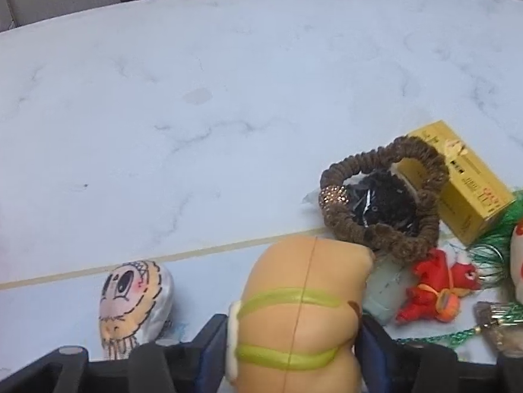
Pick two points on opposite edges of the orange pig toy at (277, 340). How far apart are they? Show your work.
Actual size ≈ 3.8 cm
Edges: (233, 336), (353, 347)
Size in pixels = √((353 − 233)² + (347 − 336)²) = 121 px
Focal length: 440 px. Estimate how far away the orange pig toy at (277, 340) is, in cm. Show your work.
Depth = focal length × actual size ÷ size in pixels = 440 × 3.8 ÷ 121 = 13.8 cm
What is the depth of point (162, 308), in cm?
18.1
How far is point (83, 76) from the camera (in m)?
0.319
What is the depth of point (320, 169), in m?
0.274
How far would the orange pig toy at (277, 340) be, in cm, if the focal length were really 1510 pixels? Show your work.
Depth = focal length × actual size ÷ size in pixels = 1510 × 3.8 ÷ 121 = 47.4 cm
